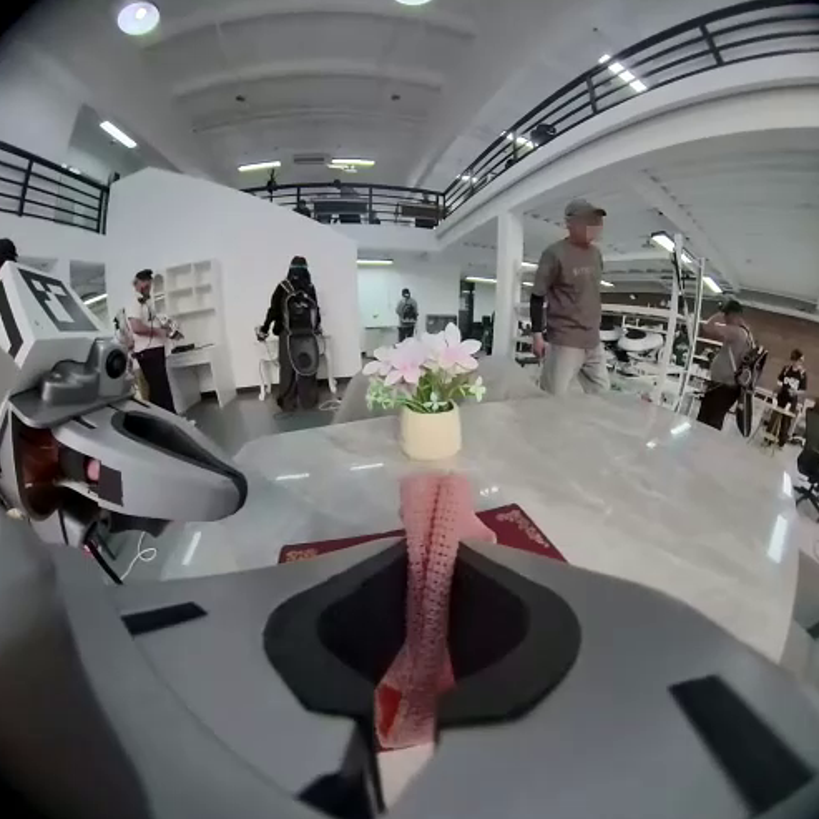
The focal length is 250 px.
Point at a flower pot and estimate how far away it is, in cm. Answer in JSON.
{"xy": [429, 434], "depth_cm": 38.3}
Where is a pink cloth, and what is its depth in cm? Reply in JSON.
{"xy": [439, 517], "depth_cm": 8.9}
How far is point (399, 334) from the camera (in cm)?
505.6
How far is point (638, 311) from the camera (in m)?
1.579
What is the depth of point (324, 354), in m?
3.183
